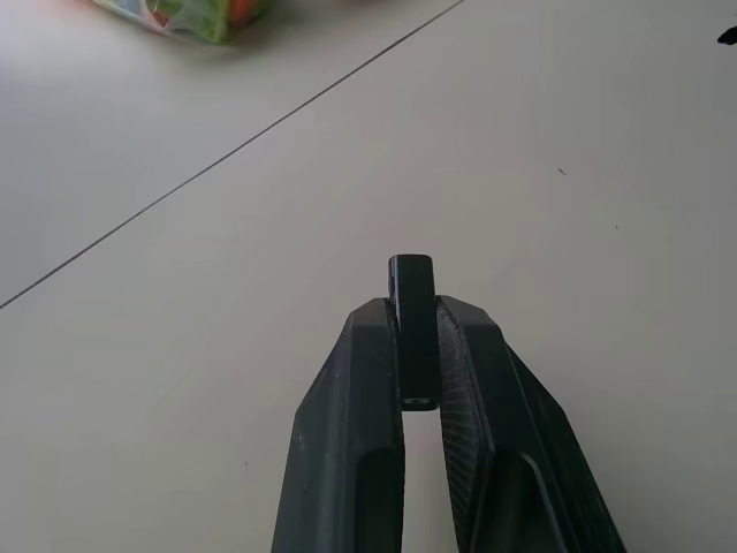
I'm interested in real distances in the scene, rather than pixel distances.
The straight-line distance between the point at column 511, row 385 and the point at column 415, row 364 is 23 mm.
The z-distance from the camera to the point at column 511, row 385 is 67 mm.
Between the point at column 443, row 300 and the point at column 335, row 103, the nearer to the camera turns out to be the point at column 443, row 300.
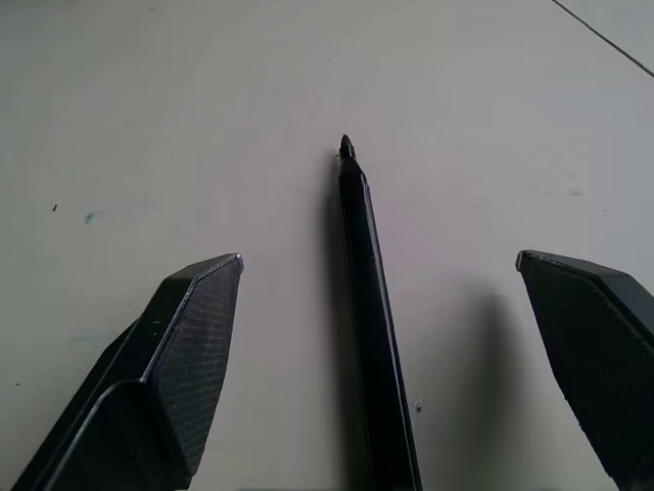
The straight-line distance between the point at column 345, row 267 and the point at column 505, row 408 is 53 mm.
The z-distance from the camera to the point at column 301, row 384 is 95 mm.
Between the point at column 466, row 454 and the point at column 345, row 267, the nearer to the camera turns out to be the point at column 466, row 454.
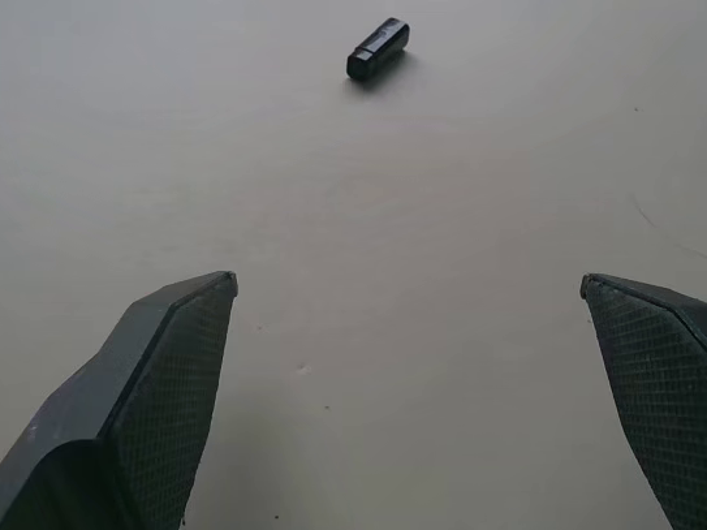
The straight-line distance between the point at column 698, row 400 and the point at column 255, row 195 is 114 mm.
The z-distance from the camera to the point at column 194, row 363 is 80 mm.
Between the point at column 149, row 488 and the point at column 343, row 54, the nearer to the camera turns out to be the point at column 149, row 488.
